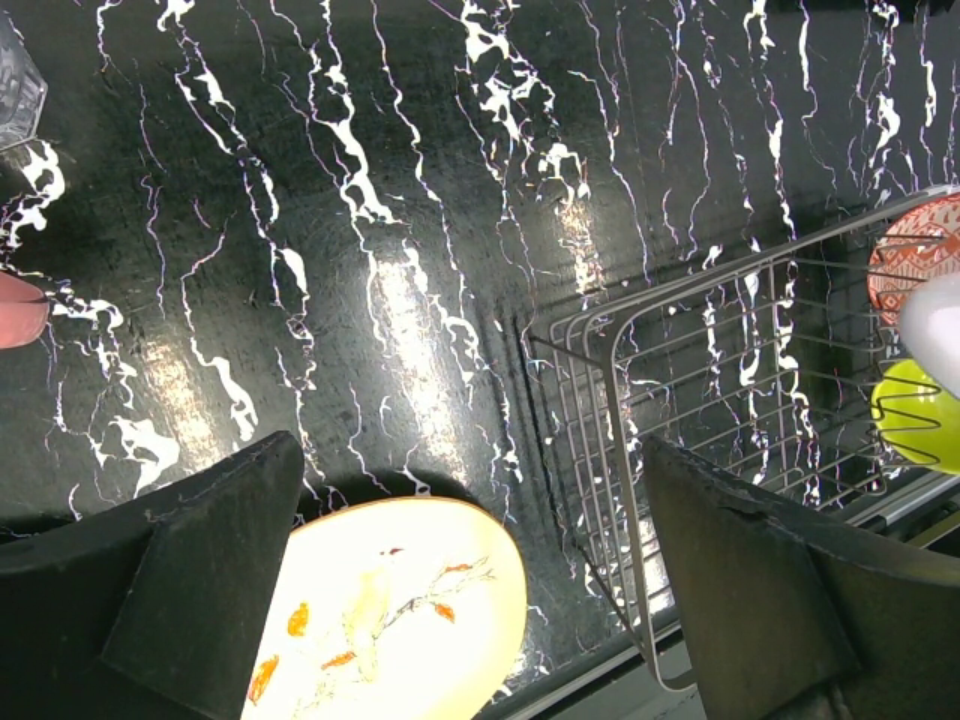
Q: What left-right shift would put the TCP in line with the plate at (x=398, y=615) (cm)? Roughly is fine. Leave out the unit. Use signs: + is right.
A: -6
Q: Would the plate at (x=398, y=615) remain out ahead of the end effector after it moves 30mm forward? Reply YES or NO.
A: YES
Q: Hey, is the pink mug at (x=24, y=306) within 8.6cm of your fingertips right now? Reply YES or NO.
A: NO
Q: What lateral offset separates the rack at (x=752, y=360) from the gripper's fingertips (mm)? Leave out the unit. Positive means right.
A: +225
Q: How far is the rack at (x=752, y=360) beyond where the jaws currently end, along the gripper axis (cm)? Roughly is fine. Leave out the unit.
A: 24
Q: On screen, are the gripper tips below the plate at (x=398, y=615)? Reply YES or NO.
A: NO
